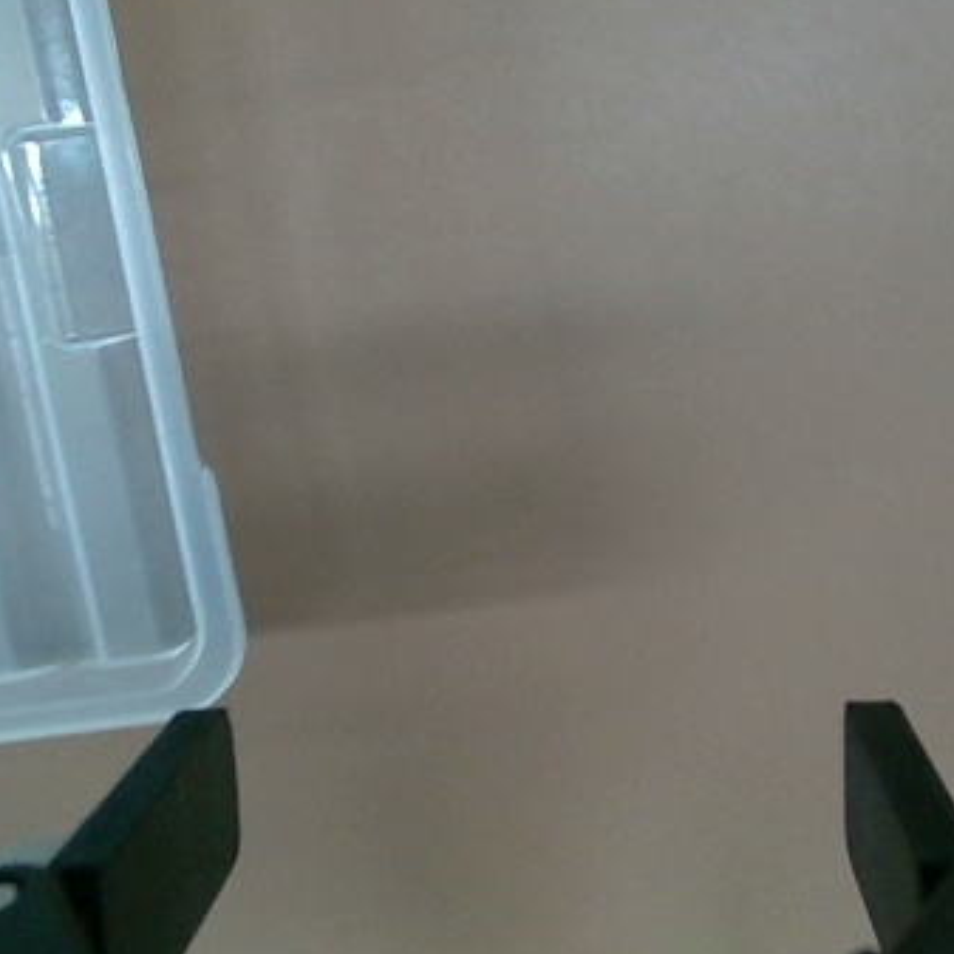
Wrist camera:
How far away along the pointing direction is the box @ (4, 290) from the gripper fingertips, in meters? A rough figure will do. 0.29 m
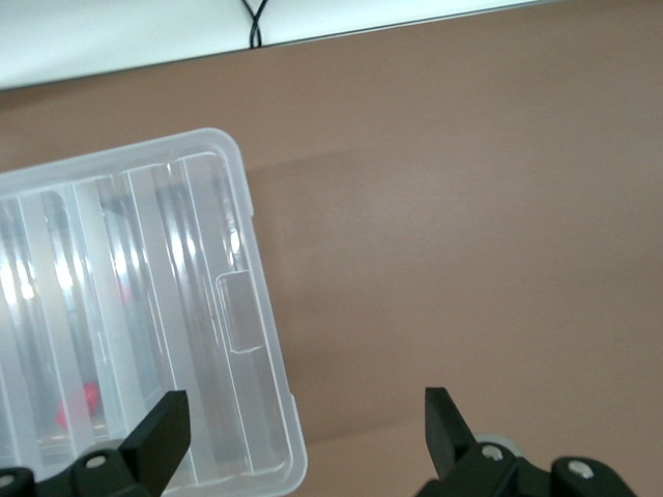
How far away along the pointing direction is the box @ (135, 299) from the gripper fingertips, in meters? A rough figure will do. 0.29 m
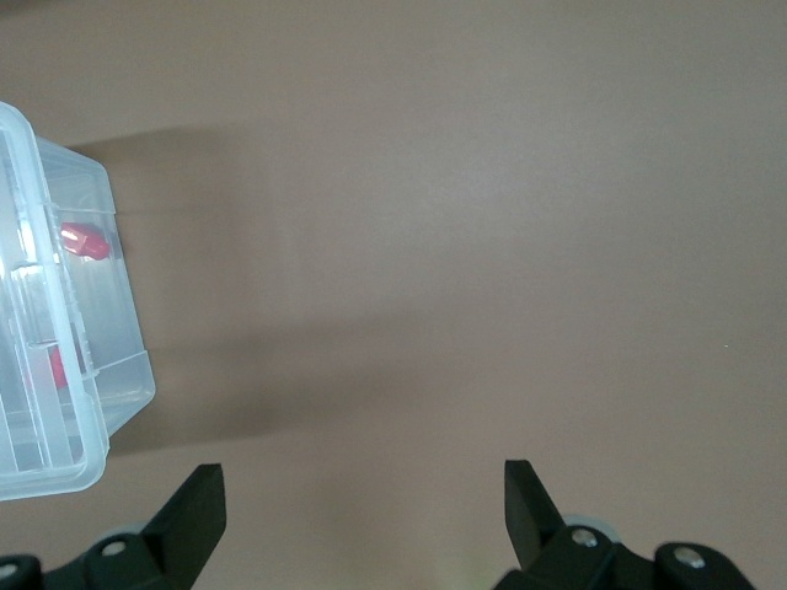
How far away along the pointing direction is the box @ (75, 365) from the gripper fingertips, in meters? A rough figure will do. 0.30 m
